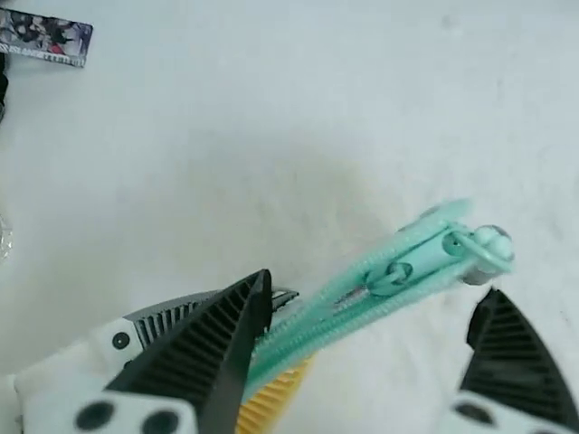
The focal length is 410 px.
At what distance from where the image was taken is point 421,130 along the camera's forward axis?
0.342 meters

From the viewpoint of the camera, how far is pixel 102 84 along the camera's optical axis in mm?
415

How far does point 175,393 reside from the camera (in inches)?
3.27

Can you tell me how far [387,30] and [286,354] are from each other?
32.3cm

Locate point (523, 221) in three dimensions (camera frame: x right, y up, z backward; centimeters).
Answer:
(17.3, -0.4, -31.5)

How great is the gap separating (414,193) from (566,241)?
0.382 feet

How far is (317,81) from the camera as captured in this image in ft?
1.210

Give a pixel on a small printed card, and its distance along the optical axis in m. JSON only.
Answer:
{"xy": [44, 37], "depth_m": 0.423}

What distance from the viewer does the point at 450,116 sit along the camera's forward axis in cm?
34.0

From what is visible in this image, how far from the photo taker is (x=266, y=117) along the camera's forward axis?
1.217 ft

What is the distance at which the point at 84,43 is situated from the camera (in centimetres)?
42.9

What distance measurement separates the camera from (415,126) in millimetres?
344

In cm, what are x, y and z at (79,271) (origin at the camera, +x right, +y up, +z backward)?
(-20.1, -5.0, -37.5)

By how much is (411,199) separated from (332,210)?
64 mm

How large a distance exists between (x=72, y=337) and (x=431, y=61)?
397 mm
